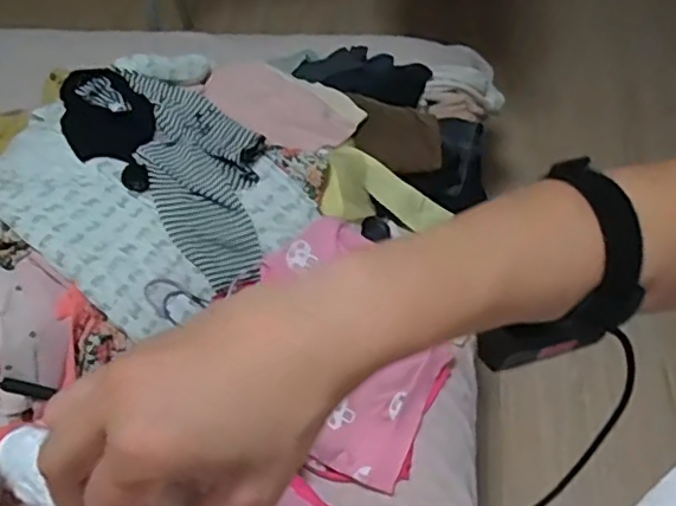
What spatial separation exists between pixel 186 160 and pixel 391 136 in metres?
0.35

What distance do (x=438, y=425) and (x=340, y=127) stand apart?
1.594ft

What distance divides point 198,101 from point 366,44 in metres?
0.49

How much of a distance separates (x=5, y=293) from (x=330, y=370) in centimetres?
71.9

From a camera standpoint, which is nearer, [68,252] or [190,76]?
[68,252]

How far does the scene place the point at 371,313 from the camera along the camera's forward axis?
0.871ft

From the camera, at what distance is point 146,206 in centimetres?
91.9

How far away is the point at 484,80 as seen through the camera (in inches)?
55.07

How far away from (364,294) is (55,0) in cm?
253.1

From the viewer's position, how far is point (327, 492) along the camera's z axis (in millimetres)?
915

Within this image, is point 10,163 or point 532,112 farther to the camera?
point 532,112

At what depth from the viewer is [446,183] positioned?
1.18m

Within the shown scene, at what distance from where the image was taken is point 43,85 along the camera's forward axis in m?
1.35

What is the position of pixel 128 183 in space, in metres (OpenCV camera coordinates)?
(-0.288, -0.095, 0.928)

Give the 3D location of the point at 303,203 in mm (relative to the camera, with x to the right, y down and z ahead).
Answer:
(-51, -72, 997)

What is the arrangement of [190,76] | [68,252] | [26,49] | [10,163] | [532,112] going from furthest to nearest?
[532,112], [26,49], [190,76], [10,163], [68,252]

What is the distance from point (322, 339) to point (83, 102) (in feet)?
2.92

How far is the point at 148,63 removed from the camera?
1.12m

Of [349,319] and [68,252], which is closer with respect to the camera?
[349,319]

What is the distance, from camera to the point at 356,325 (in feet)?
0.87

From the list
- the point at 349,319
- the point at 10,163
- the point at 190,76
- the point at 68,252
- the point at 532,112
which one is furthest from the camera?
the point at 532,112

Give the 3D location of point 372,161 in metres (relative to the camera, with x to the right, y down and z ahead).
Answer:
(0.056, -0.149, 1.098)

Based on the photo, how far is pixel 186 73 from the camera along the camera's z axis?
113.6 centimetres
